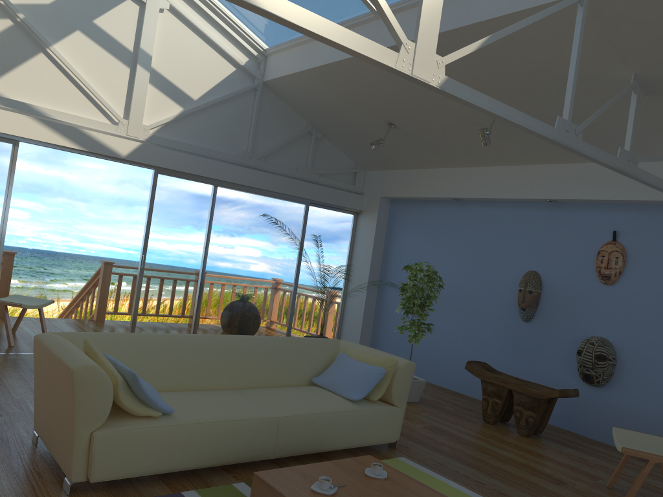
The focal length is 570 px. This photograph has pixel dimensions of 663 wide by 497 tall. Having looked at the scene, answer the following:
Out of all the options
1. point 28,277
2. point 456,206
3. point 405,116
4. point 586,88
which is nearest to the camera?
point 586,88

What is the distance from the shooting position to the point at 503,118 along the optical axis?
10.5ft

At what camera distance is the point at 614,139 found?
16.2 feet

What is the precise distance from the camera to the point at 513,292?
20.1 feet

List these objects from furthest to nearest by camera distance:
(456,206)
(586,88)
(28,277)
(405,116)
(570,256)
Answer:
(28,277) > (456,206) > (405,116) > (570,256) > (586,88)

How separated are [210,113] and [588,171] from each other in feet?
13.1

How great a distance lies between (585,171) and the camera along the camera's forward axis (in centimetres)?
545

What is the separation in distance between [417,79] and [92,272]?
1076 centimetres

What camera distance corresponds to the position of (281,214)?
7106 mm

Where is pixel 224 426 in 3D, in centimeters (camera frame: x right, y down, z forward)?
(-60, 100, 323)

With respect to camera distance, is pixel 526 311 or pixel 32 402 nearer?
pixel 32 402

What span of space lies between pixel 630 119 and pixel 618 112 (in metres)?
0.44

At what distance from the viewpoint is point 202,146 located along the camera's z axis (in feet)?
21.0

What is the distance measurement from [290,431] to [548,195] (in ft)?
12.0

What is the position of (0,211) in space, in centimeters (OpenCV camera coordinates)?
(-303, -34, 525)

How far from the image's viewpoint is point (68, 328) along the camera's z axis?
23.0ft

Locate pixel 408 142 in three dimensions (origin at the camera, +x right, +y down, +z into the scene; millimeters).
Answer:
(888, -1223, 6591)

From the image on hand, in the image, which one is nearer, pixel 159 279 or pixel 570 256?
pixel 570 256

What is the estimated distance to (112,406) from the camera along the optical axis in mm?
3137

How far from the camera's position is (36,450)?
3261mm

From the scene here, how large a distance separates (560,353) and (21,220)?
10136mm

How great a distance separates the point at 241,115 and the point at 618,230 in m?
4.18

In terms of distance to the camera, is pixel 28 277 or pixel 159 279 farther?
pixel 28 277
